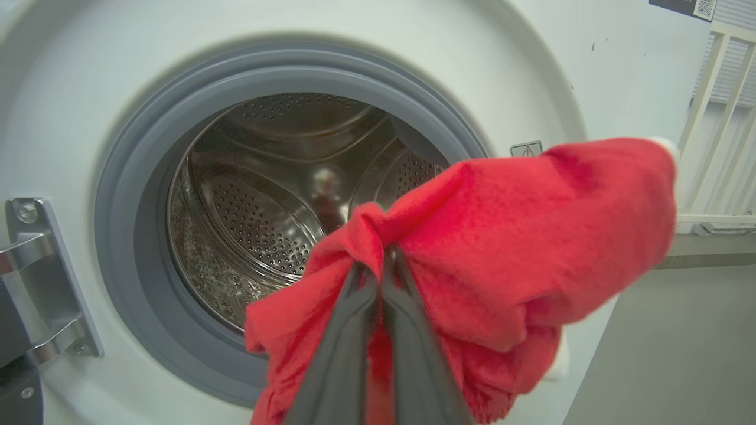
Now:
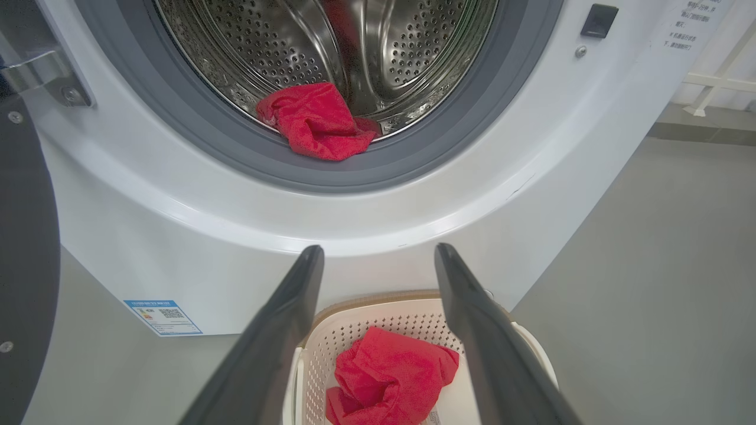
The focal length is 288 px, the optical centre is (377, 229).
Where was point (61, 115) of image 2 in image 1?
[67, 362]
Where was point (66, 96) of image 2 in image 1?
[77, 351]
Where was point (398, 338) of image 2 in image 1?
out of view
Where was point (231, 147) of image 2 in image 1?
[221, 383]
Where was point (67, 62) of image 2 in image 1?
[85, 325]
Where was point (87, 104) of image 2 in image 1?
[95, 355]
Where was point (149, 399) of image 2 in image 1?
out of view
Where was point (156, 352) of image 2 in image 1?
out of view
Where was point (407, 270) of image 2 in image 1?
out of view
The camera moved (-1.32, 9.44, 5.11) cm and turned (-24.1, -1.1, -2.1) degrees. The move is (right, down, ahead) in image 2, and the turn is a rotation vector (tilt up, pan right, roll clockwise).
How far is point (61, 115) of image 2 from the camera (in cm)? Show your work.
In image 1: (67, 362)
Lens distortion: too large to triangulate
Depth by eye ≈ 22.1 cm
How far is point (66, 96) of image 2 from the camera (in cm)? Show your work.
In image 1: (77, 351)
Lens distortion: too large to triangulate
Depth by eye ≈ 21.1 cm
